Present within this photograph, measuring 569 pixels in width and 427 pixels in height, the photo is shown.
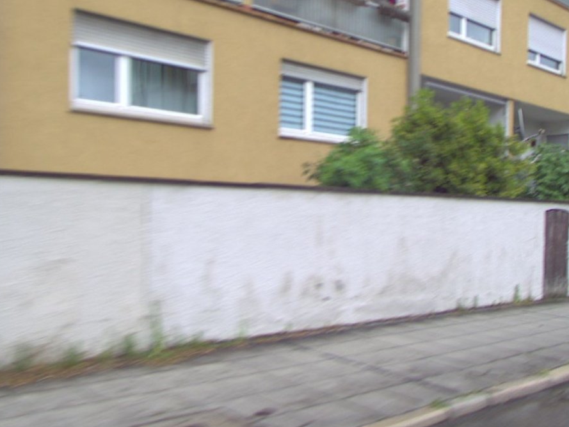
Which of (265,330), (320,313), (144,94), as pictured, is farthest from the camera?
(144,94)

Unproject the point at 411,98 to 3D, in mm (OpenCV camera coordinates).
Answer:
(2133, -1841, 10621)

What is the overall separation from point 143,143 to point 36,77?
5.88ft

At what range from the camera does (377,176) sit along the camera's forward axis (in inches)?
347

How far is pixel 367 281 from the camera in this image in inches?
337

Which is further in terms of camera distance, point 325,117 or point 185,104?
point 325,117

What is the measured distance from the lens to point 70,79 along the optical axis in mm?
9177

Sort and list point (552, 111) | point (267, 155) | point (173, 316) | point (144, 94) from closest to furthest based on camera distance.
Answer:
point (173, 316), point (144, 94), point (267, 155), point (552, 111)

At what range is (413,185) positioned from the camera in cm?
1005

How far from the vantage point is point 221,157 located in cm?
1087

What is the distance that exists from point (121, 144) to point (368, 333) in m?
4.64

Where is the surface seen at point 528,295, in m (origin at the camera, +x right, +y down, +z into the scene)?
(4.46, 1.44, 11.43)

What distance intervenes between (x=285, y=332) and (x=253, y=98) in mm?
5065

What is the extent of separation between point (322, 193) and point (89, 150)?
3632 mm

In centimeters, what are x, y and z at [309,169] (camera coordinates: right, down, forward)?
(39, -65, 980)

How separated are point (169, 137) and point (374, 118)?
197 inches

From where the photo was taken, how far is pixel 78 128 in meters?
9.23

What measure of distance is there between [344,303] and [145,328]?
9.46ft

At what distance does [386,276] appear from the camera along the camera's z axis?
8817 mm

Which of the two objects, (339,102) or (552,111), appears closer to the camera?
(339,102)

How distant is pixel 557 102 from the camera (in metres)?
18.8

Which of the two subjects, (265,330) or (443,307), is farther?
(443,307)

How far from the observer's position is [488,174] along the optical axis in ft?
36.7
